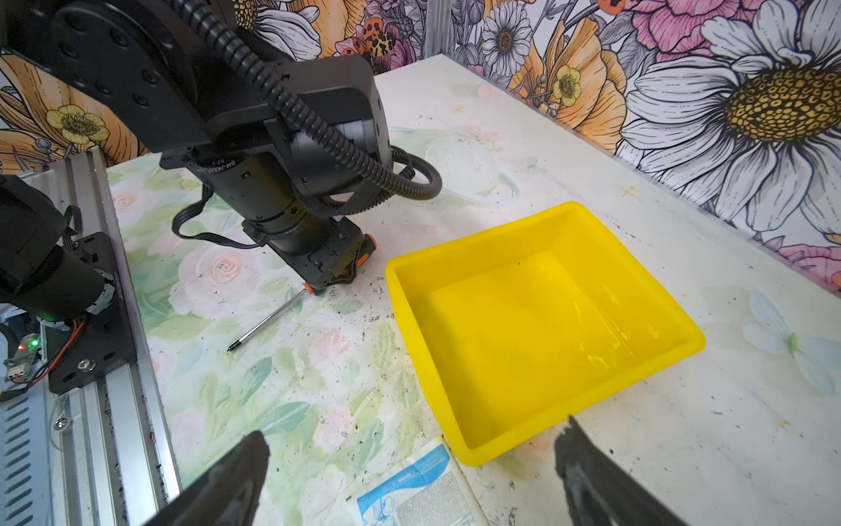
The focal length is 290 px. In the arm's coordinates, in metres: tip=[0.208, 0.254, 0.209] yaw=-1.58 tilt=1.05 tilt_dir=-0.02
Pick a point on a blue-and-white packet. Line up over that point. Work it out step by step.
Blue-and-white packet: pixel (410, 494)
Spot straight below the gripper: (408, 471)
Gap right in the picture: about 0.002 m
Gap up in the picture: about -0.015 m
Picture right, in the arm's axes = (cos(yaw), sin(yaw)) = (cos(-1.58), sin(-1.58)) = (-0.009, -1.000)
Picture up, in the arm's axes = (-sin(yaw), cos(yaw)) = (1.000, -0.009)
Move = gap right * picture right + gap up * picture up = 0.002 * (-0.009, -1.000) + (-0.015) * (1.000, -0.009) = (-0.015, -0.002) m
Goal = tip + move = (0.208, 0.254) + (-0.015, -0.002) = (0.193, 0.252) m
Distance to move = sqrt((-0.015)^2 + (-0.002)^2) = 0.015 m
Lined up before moving (within 0.02 m)? 0.015 < 0.02, so yes
